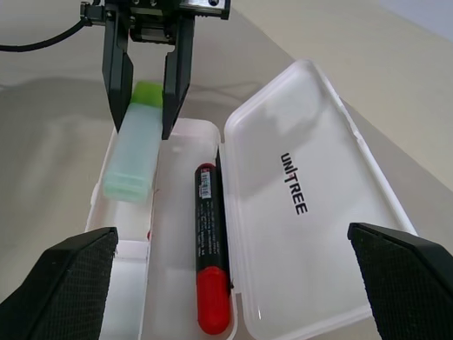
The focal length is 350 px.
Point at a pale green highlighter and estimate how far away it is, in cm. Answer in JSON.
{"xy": [131, 165], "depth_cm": 19.1}
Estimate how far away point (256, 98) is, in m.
0.29
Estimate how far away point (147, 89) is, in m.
0.23
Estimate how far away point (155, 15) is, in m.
0.21
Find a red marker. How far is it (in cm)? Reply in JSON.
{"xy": [213, 280], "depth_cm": 21.0}
